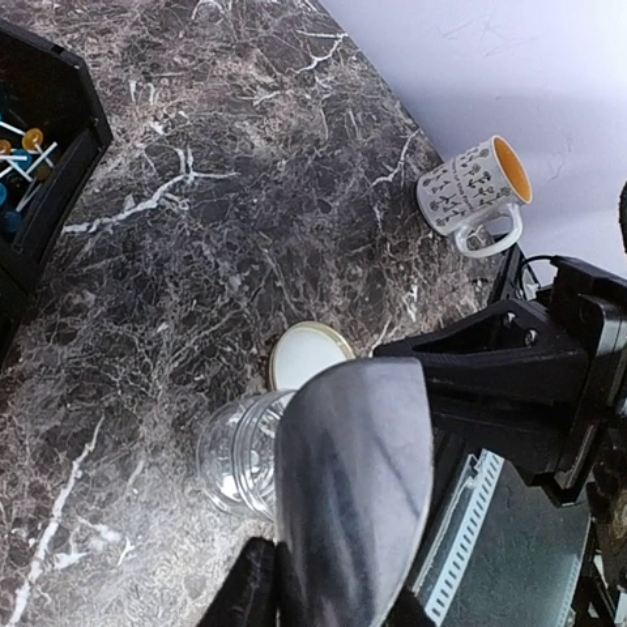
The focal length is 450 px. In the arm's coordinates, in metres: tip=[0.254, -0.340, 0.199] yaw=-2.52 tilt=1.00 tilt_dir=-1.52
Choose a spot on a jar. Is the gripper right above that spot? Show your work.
Jar: at (234, 450)
Going straight down, the gripper lands at: (107, 502)
Error right in the image ≈ 0.069 m
Error up in the image ≈ 0.037 m
Image right, in the arm's axes = (cos(yaw), sin(yaw)) = (cos(-2.52), sin(-2.52)) = (-0.813, -0.582)
Image up, in the arm's axes = (-sin(yaw), cos(yaw)) = (0.582, -0.813)
Move = error right · image right + error up · image up = 0.069 · (-0.813, -0.582) + 0.037 · (0.582, -0.813) = (-0.035, -0.070) m
New position = tip + move = (0.254, -0.340) + (-0.035, -0.070) = (0.219, -0.410) m
Length of the move = √((-0.035)² + (-0.070)²) = 0.078 m
Lined up (within 0.02 m)? 0.078 ≥ 0.02, so no
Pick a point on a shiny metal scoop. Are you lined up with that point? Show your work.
Shiny metal scoop: at (354, 464)
Going straight down, the gripper lands at: (107, 502)
Error right in the image ≈ -0.012 m (measured in the arm's xy plane; from this camera angle, the point appears right of the landing spot)
Error up in the image ≈ 0.020 m
Image right, in the arm's axes = (cos(yaw), sin(yaw)) = (cos(-2.52), sin(-2.52)) = (-0.813, -0.582)
Image up, in the arm's axes = (-sin(yaw), cos(yaw)) = (0.582, -0.813)
Move = error right · image right + error up · image up = -0.012 · (-0.813, -0.582) + 0.020 · (0.582, -0.813) = (0.021, -0.009) m
New position = tip + move = (0.254, -0.340) + (0.021, -0.009) = (0.275, -0.349) m
Length of the move = √(0.021² + (-0.009)²) = 0.023 m
Lined up (within 0.02 m)? 0.023 ≥ 0.02, so no
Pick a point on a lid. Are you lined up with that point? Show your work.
Lid: at (310, 346)
Going straight down, the gripper lands at: (107, 502)
Error right in the image ≈ 0.145 m
Error up in the image ≈ 0.120 m
Image right, in the arm's axes = (cos(yaw), sin(yaw)) = (cos(-2.52), sin(-2.52)) = (-0.813, -0.582)
Image up, in the arm's axes = (-sin(yaw), cos(yaw)) = (0.582, -0.813)
Move = error right · image right + error up · image up = 0.145 · (-0.813, -0.582) + 0.120 · (0.582, -0.813) = (-0.048, -0.182) m
New position = tip + move = (0.254, -0.340) + (-0.048, -0.182) = (0.206, -0.522) m
Length of the move = √((-0.048)² + (-0.182)²) = 0.188 m
Lined up (within 0.02 m)? 0.188 ≥ 0.02, so no
